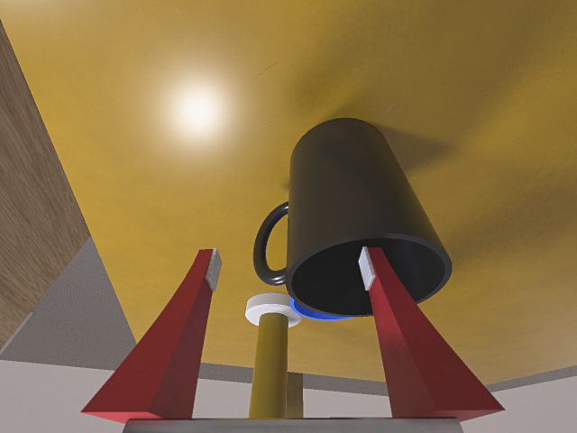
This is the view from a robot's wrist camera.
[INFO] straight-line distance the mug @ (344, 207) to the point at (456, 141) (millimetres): 136
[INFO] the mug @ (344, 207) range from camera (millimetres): 108
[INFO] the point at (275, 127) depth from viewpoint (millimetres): 178
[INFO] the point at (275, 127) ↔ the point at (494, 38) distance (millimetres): 138
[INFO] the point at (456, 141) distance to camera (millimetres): 181
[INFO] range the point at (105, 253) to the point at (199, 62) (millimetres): 267
